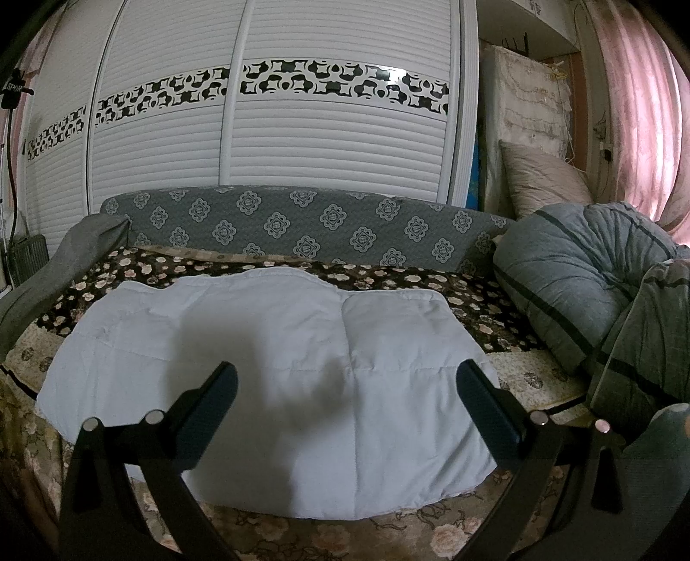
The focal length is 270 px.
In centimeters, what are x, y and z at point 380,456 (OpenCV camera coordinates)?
(3.3, 16.6, 22.0)

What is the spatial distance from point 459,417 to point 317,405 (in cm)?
15.8

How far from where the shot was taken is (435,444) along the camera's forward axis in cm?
23.4

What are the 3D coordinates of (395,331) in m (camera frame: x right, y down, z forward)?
(0.064, 0.062, 0.346)

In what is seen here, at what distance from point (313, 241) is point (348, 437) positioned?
0.71m

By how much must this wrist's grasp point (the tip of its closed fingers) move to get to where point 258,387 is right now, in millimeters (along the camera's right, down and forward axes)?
(-91, 69, 121)

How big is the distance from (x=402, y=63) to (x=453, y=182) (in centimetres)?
58.1

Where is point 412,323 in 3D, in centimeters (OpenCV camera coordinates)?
(9.4, 5.5, 37.2)

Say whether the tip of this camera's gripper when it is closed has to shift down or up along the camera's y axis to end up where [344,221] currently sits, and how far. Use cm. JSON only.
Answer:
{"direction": "up", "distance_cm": 24.3}

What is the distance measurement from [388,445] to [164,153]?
1.26 metres

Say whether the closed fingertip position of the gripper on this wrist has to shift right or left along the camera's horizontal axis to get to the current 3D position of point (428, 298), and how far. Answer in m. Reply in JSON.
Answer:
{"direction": "right", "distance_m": 0.141}

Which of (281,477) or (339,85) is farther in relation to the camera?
(339,85)

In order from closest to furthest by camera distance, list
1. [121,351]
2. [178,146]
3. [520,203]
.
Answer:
[121,351] < [178,146] < [520,203]

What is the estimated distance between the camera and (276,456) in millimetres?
203

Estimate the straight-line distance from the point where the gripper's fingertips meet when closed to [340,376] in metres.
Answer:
0.16

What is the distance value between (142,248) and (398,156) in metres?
1.04

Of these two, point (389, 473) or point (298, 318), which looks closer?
point (389, 473)

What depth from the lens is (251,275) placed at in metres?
0.40

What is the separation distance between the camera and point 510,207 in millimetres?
1176

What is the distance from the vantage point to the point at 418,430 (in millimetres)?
244

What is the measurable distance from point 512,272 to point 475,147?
765mm

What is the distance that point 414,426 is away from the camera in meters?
0.25

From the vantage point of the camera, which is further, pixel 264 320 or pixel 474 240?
pixel 474 240

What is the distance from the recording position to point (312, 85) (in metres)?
0.84

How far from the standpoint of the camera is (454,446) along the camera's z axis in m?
0.23

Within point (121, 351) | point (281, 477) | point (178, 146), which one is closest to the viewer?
point (281, 477)

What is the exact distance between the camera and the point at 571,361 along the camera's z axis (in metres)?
0.45
